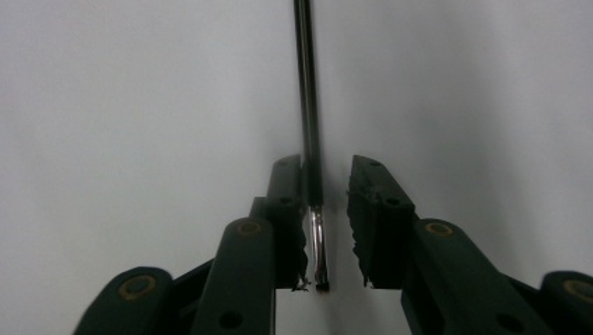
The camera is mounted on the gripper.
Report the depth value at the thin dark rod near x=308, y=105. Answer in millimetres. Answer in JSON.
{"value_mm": 112}
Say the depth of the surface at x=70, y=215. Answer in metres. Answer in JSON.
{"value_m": 0.118}
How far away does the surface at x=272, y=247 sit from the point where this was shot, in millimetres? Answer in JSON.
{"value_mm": 64}
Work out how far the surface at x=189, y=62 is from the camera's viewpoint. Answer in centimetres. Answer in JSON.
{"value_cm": 11.2}
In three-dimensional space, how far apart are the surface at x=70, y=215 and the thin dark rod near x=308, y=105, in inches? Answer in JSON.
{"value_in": 4.0}
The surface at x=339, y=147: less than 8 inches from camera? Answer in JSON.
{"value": true}
